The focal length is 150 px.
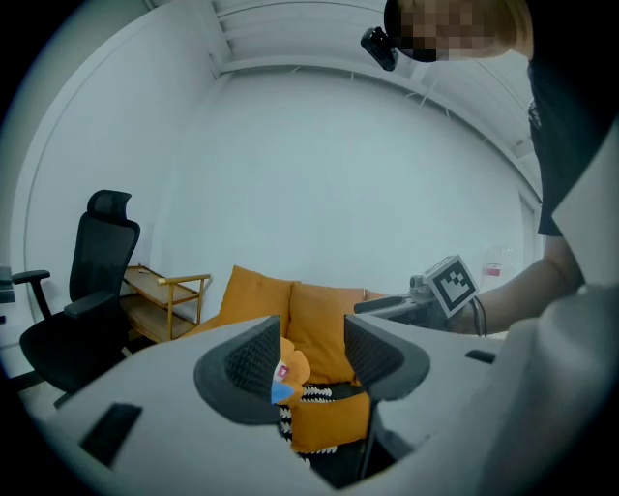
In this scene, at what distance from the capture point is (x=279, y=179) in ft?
2.773

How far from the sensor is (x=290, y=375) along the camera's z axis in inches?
19.12

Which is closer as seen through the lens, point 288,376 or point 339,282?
point 288,376

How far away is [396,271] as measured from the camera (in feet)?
2.636

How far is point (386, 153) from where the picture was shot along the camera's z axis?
2.815 feet

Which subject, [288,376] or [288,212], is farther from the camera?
[288,212]

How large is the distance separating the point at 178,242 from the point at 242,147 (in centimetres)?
80.0

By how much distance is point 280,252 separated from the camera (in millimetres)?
817

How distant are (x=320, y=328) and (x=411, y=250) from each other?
0.711m

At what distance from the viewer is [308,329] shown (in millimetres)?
613

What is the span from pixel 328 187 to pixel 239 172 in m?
0.588

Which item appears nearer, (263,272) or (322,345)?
(322,345)

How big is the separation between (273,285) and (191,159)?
1149 millimetres

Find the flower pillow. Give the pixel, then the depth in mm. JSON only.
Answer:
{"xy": [291, 369], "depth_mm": 499}

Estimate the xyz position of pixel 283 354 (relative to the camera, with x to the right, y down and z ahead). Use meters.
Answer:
(-0.114, 0.457, 0.529)

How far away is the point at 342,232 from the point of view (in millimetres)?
824

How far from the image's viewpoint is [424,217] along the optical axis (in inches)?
32.54

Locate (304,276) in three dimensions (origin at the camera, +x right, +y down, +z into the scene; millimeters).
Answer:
(-38, 173, 806)
